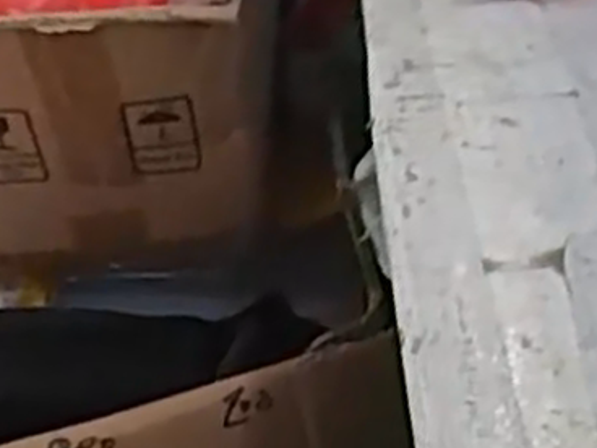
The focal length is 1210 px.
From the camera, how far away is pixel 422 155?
402mm

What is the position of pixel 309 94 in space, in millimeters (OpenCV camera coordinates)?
(7, -90, 847)

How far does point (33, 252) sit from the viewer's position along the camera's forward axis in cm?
79.8

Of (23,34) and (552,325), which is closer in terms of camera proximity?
(552,325)

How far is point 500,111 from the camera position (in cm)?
41.4

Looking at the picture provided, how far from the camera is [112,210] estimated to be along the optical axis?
2.494 feet

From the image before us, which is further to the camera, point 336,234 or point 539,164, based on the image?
point 336,234

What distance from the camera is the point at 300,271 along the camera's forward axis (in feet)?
2.840

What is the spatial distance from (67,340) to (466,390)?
1.563 feet

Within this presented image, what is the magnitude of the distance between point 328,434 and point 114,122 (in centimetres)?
22.0

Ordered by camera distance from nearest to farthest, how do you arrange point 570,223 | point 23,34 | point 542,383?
point 542,383 < point 570,223 < point 23,34

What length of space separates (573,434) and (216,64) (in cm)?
39.5

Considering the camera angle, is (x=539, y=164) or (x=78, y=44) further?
(x=78, y=44)

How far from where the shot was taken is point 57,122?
695mm

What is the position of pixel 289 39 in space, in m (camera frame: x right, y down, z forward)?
(-0.006, -0.125, 0.821)

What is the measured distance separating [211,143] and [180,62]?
0.236ft

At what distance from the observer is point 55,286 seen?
2.882ft

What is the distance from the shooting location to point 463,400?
329 millimetres

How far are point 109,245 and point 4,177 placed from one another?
0.085 meters

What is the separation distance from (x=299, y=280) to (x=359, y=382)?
17.0 cm

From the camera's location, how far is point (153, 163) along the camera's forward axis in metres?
0.727

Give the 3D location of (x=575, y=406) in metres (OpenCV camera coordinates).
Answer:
(0.074, 0.049, 0.324)

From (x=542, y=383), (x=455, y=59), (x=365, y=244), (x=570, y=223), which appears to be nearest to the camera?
(x=542, y=383)
